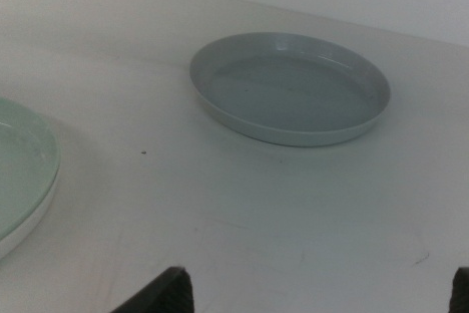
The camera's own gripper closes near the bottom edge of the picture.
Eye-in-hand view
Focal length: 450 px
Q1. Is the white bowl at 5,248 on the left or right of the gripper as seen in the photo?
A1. left

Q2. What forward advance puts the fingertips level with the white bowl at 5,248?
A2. ~11.9 cm

